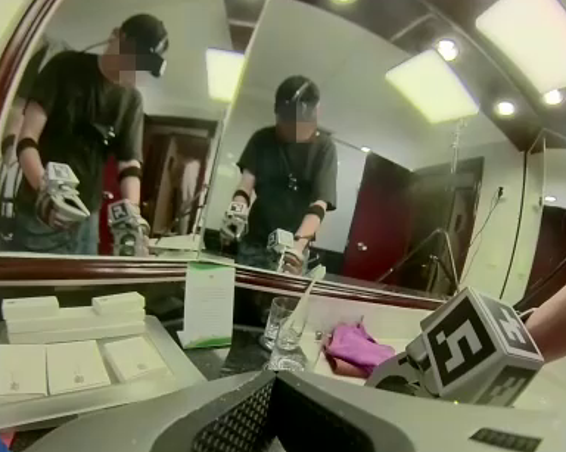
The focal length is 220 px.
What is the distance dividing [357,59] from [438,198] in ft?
4.77

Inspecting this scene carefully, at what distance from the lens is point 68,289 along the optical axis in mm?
230

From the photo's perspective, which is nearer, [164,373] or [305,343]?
[164,373]

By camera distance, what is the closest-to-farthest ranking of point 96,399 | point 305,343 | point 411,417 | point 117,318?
point 411,417 < point 96,399 < point 117,318 < point 305,343

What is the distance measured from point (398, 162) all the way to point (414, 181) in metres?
0.26

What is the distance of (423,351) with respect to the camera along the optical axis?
15.7cm

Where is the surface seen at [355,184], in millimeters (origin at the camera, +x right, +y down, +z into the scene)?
(675, -392, 2033)

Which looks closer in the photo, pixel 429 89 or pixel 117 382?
pixel 117 382

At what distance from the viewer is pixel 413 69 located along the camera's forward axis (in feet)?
2.76

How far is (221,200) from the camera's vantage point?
181.0cm

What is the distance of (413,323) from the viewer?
0.56 m

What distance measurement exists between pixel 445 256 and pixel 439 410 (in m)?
1.12

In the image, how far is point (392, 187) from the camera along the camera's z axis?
2.06m

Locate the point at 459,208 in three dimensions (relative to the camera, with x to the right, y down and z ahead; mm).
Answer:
(1452, -185, 1595)

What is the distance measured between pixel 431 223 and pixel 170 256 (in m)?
2.30

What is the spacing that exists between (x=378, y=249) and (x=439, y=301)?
1478mm

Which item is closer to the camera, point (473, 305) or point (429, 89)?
point (473, 305)

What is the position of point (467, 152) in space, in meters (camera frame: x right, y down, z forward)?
(1.576, -0.677, 1.600)

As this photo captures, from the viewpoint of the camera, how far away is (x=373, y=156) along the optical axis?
2.01 m

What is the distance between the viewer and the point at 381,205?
202.7 cm

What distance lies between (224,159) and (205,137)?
0.24 metres

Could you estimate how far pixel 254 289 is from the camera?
44.8 centimetres

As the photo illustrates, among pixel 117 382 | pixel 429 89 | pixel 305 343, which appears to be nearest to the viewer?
pixel 117 382
